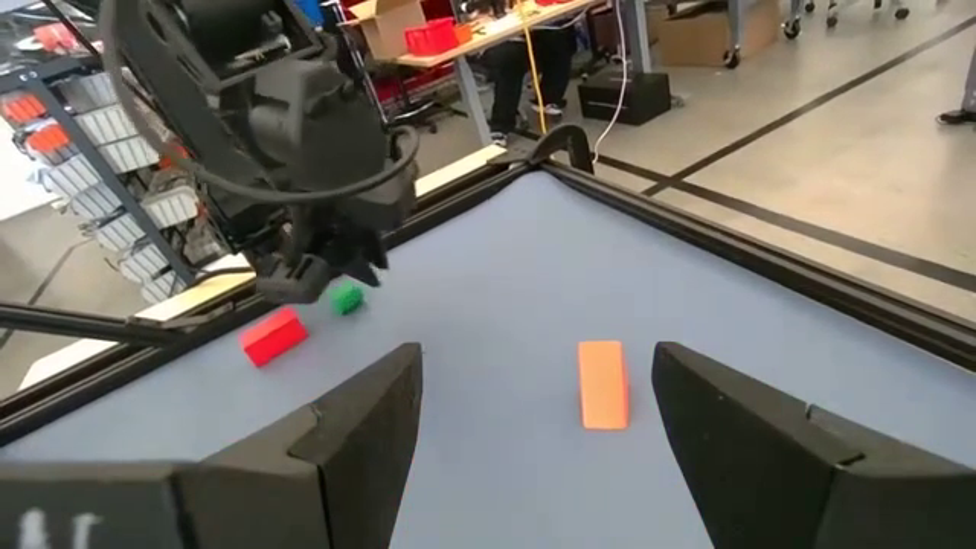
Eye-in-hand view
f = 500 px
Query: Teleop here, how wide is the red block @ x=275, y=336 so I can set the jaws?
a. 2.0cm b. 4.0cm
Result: b. 4.0cm
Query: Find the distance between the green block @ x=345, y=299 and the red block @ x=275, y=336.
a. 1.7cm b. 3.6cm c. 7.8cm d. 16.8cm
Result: c. 7.8cm
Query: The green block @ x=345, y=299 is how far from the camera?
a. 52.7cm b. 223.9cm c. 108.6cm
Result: a. 52.7cm
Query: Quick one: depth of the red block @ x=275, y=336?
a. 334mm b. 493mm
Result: b. 493mm
